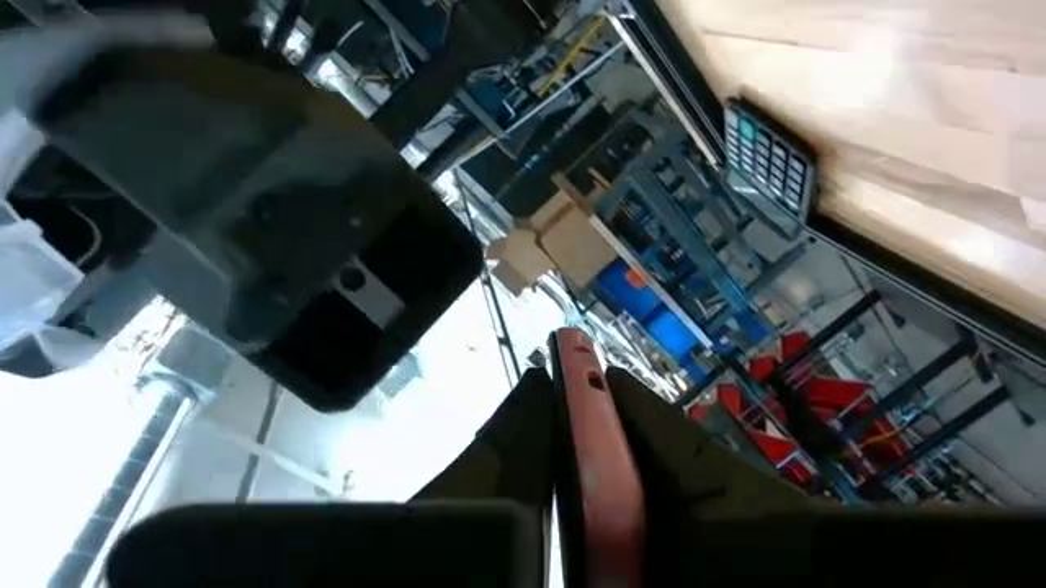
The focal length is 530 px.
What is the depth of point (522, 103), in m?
1.140
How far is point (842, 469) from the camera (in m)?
2.817
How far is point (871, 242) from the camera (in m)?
0.547
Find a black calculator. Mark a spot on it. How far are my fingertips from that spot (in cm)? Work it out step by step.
Where the fingertips would meet: pixel (576, 390), depth ≈ 11.0 cm
Black calculator: pixel (772, 160), depth ≈ 55.2 cm
Forward = object depth − fingertip depth = 55.2 − 11.0 = 44.2 cm
Right of the fingertips ≈ 24.7 cm
Down from the fingertips ≈ -16.3 cm
Total distance = √(forward² + right² + down²) = √(44.2² + 24.7² + (-16.3)²) = 53.2 cm
